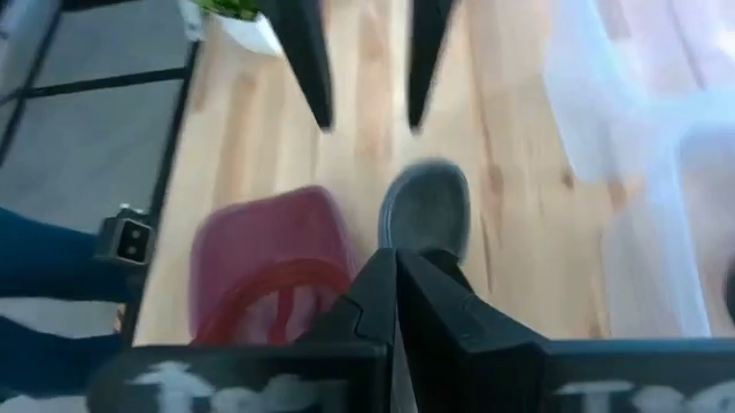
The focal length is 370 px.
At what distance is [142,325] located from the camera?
15.78 inches

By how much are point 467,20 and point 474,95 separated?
4.55 inches

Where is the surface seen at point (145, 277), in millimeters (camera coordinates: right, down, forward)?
(-250, 79, 421)

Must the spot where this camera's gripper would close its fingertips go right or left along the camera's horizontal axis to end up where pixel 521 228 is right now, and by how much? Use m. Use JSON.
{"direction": "right", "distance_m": 0.140}

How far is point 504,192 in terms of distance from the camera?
0.376m

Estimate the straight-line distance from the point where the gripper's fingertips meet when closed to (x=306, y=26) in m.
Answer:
0.079

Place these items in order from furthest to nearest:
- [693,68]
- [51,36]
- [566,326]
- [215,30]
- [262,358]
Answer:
[51,36]
[215,30]
[693,68]
[566,326]
[262,358]

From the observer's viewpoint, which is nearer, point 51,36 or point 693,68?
point 693,68

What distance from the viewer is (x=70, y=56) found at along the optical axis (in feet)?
6.592

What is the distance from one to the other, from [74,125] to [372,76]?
78.49 inches

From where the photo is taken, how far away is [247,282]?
14.91 inches

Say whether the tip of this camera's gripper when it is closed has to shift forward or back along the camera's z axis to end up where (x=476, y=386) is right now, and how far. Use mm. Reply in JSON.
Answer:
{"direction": "back", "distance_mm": 58}

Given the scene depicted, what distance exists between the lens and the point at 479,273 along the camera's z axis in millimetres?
353

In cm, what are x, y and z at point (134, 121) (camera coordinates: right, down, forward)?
(-108.1, -40.6, 173.5)

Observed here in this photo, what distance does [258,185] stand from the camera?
0.437 metres

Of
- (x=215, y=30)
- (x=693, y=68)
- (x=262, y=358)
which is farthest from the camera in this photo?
(x=215, y=30)

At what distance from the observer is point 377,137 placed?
16.91 inches

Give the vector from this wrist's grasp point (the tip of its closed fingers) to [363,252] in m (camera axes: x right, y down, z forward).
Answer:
(-0.013, 0.028, 0.274)

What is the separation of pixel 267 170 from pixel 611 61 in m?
0.405

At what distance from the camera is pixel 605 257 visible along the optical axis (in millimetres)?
336

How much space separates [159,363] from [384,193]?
0.372 metres

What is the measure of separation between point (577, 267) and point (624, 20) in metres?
0.298

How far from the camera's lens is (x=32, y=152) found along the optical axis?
1808 mm

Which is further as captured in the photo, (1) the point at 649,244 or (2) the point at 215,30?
(2) the point at 215,30

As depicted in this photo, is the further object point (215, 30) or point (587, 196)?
point (215, 30)

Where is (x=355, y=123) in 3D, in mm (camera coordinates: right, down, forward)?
(-12, -100, 442)

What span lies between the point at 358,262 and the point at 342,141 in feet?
0.475
